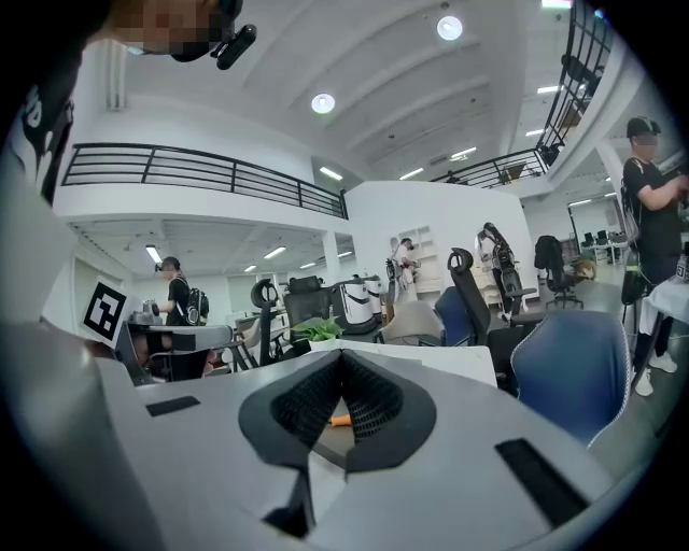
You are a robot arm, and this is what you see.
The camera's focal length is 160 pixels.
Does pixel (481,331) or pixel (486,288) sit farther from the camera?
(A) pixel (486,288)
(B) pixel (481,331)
A
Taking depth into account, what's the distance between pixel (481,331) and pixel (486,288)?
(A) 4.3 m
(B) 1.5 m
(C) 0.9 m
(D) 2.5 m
D
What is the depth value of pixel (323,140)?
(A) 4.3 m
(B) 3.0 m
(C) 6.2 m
A
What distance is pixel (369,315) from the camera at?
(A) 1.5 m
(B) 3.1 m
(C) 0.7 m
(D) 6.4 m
B
